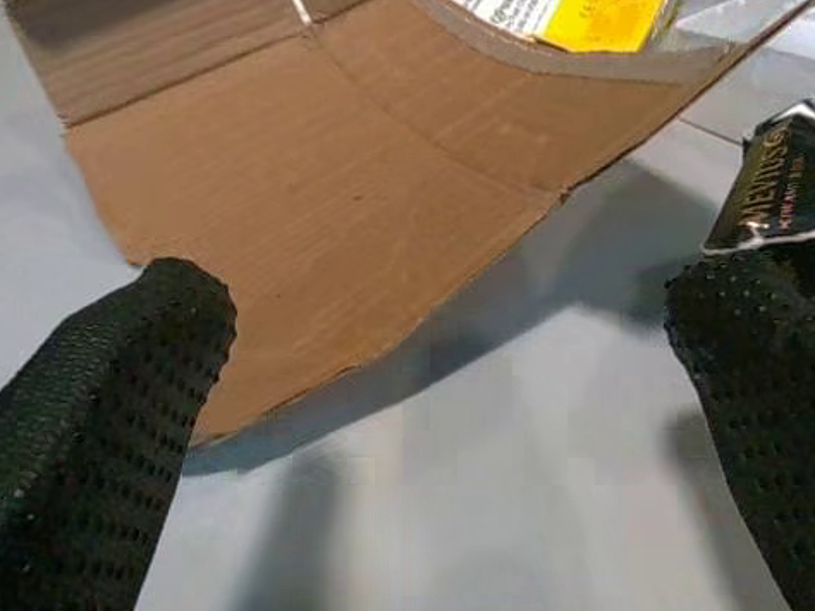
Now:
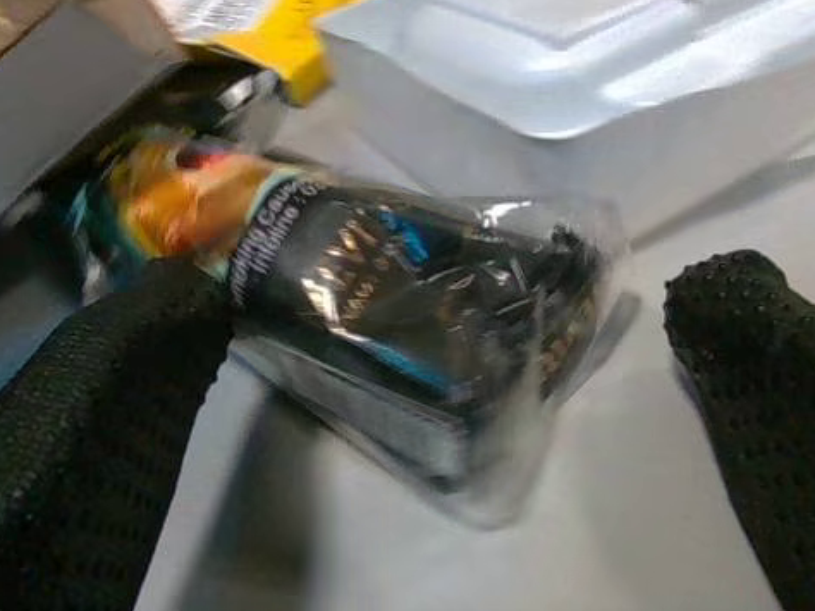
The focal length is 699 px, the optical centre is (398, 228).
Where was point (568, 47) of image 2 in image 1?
out of view
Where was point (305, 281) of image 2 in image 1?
out of view
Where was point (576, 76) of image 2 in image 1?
out of view
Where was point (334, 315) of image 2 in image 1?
out of view
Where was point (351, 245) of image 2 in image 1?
out of view
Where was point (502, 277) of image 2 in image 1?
out of view
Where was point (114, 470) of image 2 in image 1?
on the gripper
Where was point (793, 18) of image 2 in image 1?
out of view
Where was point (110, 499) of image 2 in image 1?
on the gripper
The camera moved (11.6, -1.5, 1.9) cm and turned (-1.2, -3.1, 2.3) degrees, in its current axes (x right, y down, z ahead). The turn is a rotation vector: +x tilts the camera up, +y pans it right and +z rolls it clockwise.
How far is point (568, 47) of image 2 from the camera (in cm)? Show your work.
Same point in image 1: out of view, so can't triangulate
Depth ≈ 13.8 cm
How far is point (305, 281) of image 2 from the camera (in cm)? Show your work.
Same point in image 1: out of view, so can't triangulate
Depth ≈ 9.5 cm
